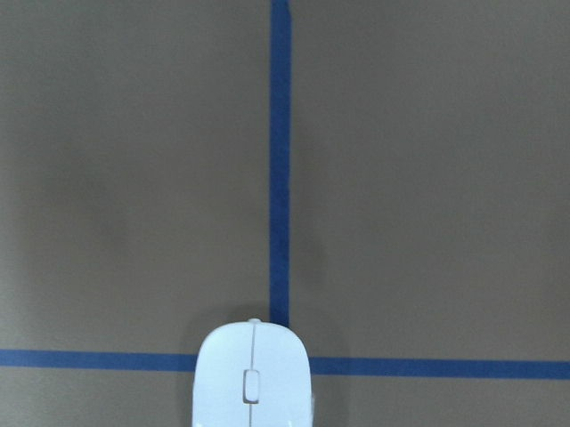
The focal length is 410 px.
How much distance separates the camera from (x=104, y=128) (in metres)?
0.185

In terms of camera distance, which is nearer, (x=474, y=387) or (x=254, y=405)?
(x=254, y=405)

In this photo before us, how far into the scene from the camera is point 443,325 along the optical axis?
0.186m

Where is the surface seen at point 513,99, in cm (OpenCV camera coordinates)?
(9.5, -4.8, 17.1)

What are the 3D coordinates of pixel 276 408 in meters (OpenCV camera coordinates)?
(-0.003, 0.078, 0.165)

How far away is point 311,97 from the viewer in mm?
177

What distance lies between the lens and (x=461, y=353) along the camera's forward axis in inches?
7.39

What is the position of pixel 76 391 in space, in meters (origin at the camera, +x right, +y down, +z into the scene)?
(-0.105, 0.089, 0.207)

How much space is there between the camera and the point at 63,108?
7.34 inches

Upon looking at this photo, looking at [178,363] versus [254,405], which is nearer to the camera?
[254,405]

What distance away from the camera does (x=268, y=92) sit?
177 mm

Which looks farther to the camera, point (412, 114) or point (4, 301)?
point (4, 301)

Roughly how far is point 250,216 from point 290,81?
2.41 inches

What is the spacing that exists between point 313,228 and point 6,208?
14.7 cm

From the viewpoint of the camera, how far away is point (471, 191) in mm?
176

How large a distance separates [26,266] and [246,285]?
10.9cm

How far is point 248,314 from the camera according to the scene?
0.193 m

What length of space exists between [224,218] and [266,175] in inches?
1.07

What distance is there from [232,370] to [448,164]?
125 mm

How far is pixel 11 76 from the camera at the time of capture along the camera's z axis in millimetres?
187

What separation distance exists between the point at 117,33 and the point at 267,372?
0.518ft
